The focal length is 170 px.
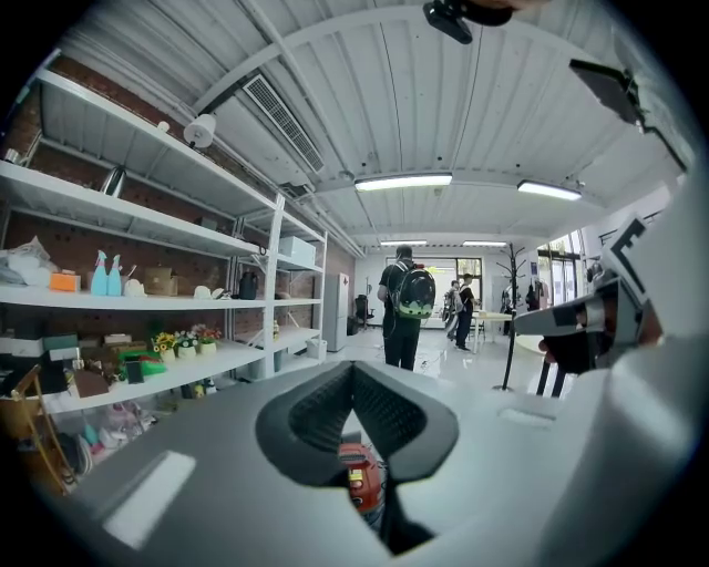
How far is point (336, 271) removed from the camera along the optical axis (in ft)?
13.976

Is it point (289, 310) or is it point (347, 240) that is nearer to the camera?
point (289, 310)

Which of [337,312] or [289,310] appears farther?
[337,312]

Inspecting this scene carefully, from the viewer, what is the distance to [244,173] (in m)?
1.461

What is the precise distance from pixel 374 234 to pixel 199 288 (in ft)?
12.045

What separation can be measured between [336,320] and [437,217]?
2934 mm

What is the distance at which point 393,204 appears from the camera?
289.9 centimetres

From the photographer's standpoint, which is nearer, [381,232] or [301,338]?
[301,338]

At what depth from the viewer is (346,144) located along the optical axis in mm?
1572

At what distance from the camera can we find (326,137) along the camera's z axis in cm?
147.3

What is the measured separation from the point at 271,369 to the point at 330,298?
1775mm

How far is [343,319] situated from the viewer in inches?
123.58

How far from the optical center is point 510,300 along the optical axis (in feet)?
12.394

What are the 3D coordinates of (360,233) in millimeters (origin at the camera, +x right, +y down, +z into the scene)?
(116, -1325, 4022)

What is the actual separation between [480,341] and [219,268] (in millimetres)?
5039

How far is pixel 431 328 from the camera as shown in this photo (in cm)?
504.6

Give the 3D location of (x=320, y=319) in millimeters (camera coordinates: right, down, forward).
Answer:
(-446, 417, 2082)
